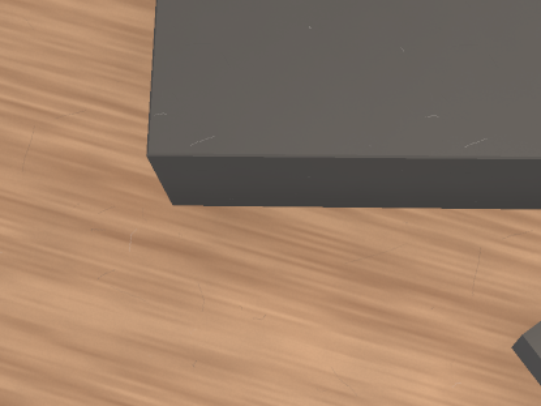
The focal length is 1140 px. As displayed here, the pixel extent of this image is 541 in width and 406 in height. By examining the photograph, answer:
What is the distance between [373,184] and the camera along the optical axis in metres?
0.441

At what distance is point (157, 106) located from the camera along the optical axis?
16.57 inches

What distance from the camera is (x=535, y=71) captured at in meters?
0.415

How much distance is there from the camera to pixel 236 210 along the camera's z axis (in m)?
0.476

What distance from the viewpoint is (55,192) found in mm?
484

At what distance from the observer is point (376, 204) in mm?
467

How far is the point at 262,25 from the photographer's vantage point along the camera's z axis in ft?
1.402

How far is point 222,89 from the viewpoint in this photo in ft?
1.381

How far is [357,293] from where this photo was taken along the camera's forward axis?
46.3cm
